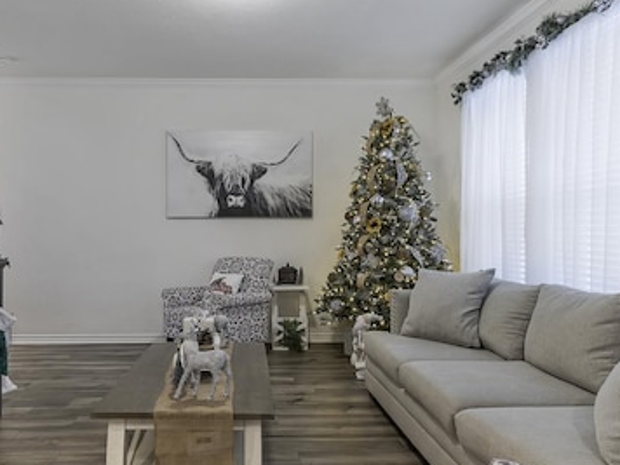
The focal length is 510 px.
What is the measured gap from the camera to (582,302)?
2.68 meters

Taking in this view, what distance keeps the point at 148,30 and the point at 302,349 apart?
3.26 meters

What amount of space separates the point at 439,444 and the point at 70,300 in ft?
13.4

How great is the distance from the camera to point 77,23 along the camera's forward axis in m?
3.64

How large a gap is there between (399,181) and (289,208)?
1228mm

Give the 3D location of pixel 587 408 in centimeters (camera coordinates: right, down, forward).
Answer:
(110, 71, 224)

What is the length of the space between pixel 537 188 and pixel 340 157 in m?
2.29

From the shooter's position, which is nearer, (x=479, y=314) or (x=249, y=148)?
(x=479, y=314)

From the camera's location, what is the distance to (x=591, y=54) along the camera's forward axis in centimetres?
316

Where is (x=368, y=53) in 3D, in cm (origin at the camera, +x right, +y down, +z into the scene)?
(50, -164, 468)

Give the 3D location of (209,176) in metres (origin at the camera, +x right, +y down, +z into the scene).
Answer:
(-1.09, -0.60, 5.30)

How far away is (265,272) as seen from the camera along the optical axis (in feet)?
17.0

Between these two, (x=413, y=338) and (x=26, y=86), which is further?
(x=26, y=86)

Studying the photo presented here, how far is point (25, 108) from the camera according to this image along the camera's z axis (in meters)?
5.01

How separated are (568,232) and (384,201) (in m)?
1.66

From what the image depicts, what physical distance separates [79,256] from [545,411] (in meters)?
4.51

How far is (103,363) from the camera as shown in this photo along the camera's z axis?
14.3 ft

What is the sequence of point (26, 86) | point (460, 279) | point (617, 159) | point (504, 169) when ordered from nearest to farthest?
point (617, 159) → point (460, 279) → point (504, 169) → point (26, 86)

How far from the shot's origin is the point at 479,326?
3.33 metres

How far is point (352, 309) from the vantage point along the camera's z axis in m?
4.75

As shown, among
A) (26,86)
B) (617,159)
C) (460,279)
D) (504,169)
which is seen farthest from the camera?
(26,86)

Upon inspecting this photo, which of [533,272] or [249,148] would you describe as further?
[249,148]

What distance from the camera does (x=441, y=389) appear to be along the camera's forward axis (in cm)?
244
